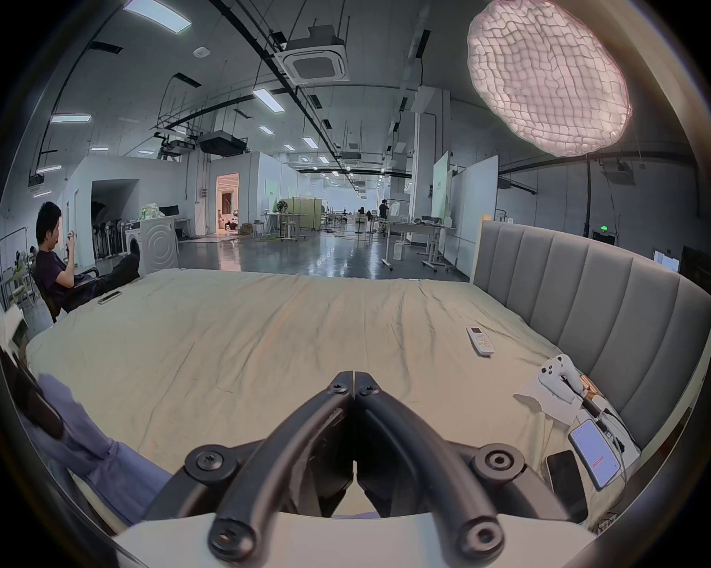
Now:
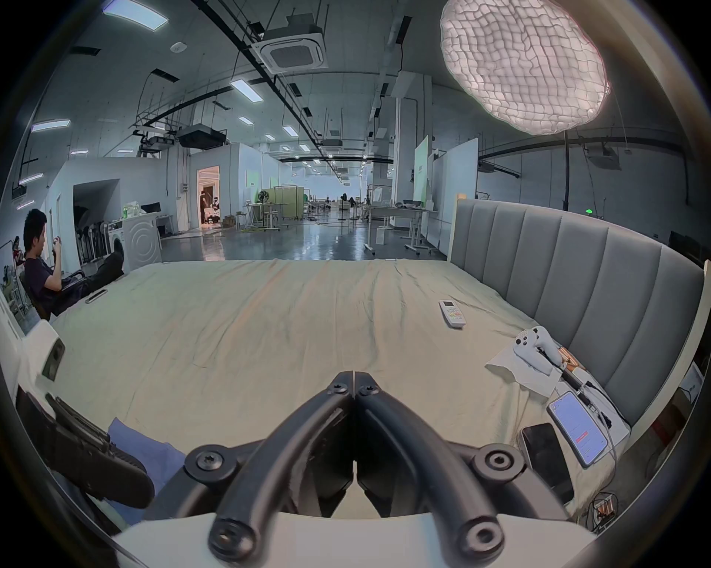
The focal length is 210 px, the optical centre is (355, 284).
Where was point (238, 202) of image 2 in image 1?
[256, 210]
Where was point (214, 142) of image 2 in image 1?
[234, 150]
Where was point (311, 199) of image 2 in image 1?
[328, 211]
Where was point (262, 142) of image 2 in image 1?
[281, 152]
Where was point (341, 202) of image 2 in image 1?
[358, 215]
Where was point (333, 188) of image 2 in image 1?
[351, 201]
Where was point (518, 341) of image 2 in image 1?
[543, 369]
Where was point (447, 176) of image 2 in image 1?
[466, 193]
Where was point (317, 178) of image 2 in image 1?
[335, 190]
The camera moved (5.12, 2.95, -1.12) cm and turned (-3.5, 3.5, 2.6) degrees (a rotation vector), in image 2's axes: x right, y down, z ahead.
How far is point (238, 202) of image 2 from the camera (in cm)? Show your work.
Match in image 1: (256, 210)
Lens distortion: too large to triangulate
Depth by eye ≈ 582.5 cm
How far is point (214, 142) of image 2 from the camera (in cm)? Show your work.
Match in image 1: (234, 150)
Lens distortion: too large to triangulate
Depth by eye ≈ 483.3 cm
